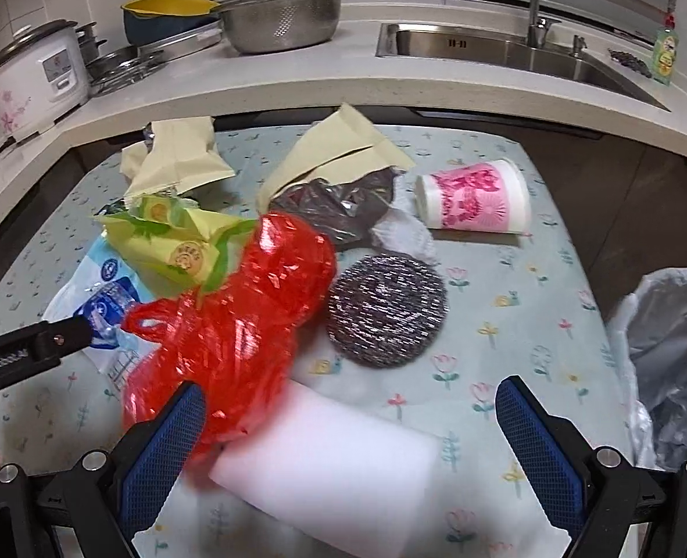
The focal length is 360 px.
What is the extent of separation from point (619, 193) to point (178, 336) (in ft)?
2.173

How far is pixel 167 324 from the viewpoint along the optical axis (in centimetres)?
15.1

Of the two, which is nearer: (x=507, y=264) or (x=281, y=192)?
(x=281, y=192)

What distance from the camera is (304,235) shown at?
7.10 inches

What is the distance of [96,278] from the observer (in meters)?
0.232

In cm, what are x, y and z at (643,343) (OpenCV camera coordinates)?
(34.1, 7.2, 30.1)

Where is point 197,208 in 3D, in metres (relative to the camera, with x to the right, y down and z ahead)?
(-0.097, -0.047, 0.223)

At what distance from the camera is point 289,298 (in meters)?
0.172

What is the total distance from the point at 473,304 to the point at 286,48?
570 mm

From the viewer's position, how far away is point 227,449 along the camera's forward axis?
0.159m

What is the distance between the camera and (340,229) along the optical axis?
0.255m

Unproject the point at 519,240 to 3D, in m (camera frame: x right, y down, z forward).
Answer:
(0.151, -0.033, 0.283)

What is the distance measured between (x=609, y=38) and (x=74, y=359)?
134.3 centimetres

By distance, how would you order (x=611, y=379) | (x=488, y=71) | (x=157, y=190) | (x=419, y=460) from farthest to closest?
(x=488, y=71) > (x=157, y=190) > (x=611, y=379) > (x=419, y=460)

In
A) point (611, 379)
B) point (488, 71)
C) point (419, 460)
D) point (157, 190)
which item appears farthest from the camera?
point (488, 71)

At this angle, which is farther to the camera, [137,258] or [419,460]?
[137,258]

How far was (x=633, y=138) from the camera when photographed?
38.2 centimetres

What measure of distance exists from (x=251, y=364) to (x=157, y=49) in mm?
892

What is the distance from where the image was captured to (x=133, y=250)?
0.713ft

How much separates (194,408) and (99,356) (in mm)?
160

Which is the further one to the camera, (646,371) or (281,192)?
(646,371)

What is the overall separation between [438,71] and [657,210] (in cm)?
49.0

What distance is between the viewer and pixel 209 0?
74.8cm
